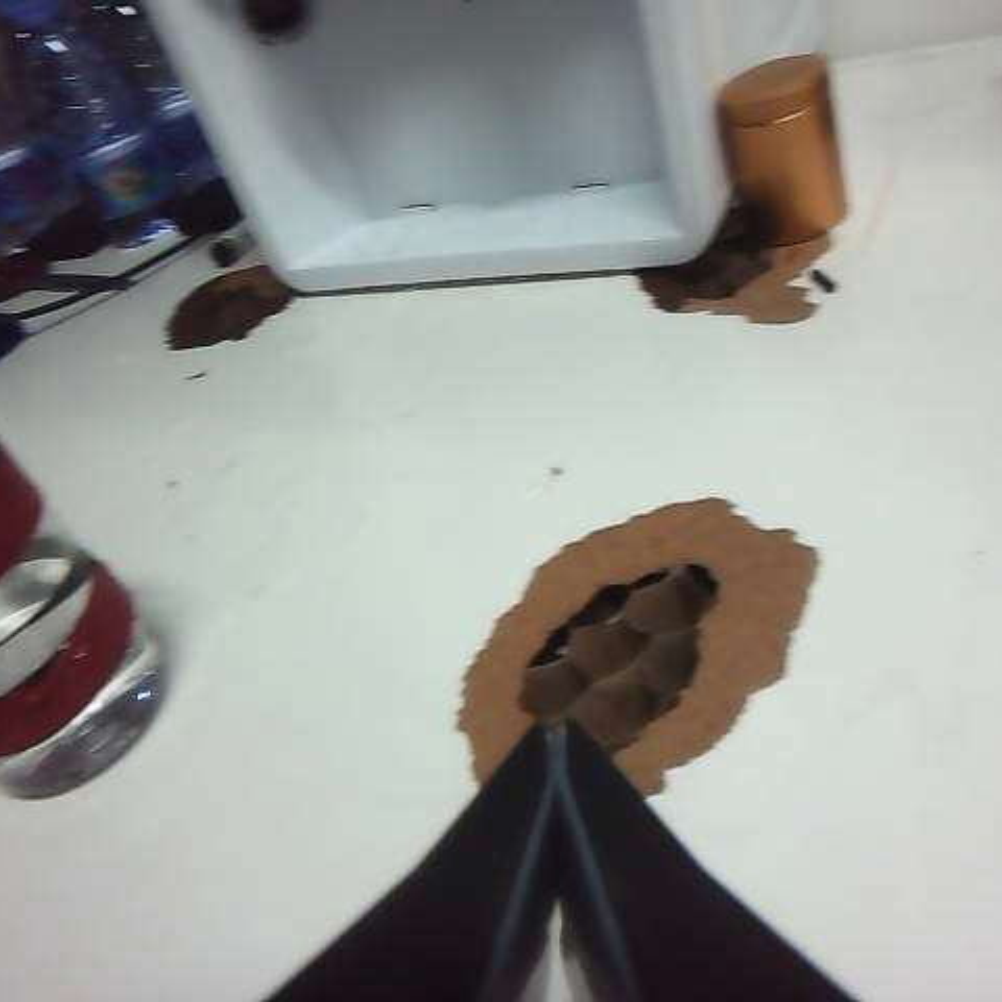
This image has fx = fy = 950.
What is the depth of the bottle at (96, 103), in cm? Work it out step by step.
Actual size ≈ 6.7 cm
Endpoints: (47, 138), (124, 85)
Apparent size = √((124 - 47)² + (138 - 85)²) = 93 px
Distance = focal length · actual size / apparent size = 950 · 6.7 / 93 = 68.4 cm
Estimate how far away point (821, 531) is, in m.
0.284
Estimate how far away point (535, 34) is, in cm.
42.0
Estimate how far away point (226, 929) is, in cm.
24.0
